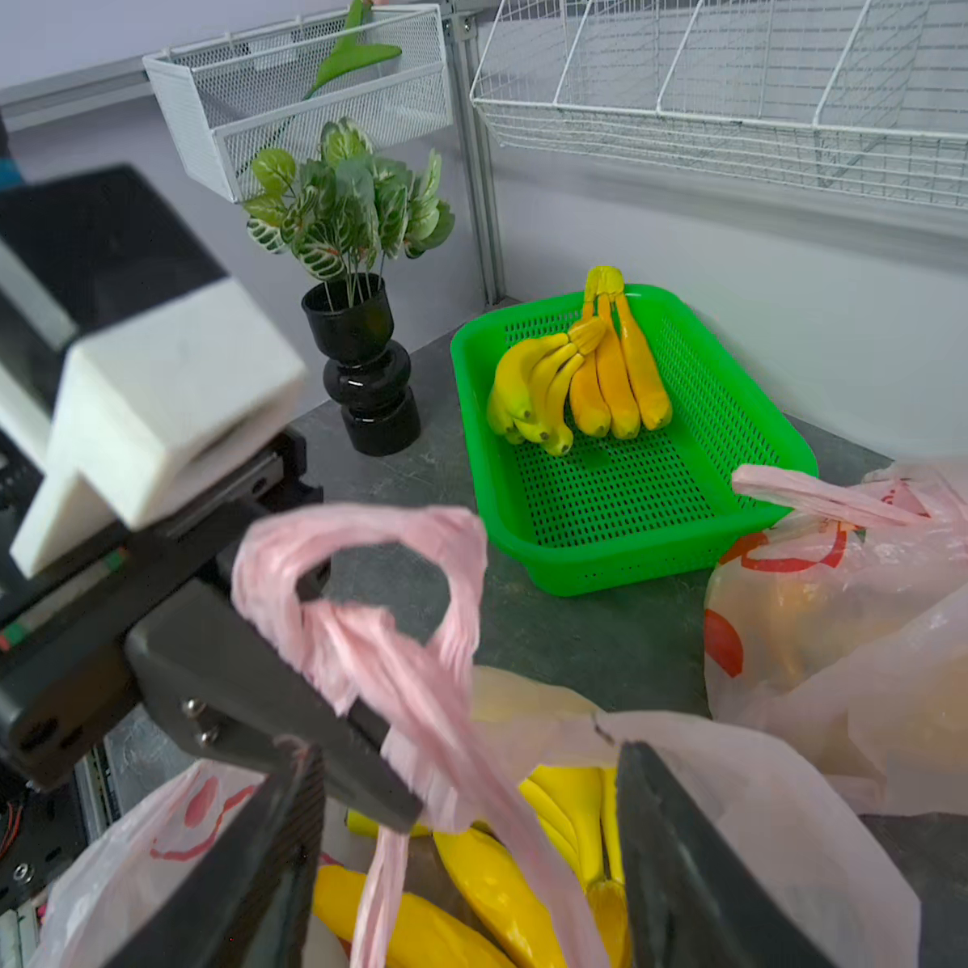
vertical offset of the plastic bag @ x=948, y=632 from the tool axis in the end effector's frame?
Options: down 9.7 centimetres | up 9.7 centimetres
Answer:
down 9.7 centimetres
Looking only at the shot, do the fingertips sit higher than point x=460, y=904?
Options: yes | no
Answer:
yes
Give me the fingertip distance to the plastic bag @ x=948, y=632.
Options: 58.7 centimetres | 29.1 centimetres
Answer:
29.1 centimetres
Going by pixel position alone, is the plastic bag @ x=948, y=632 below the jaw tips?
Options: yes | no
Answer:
no
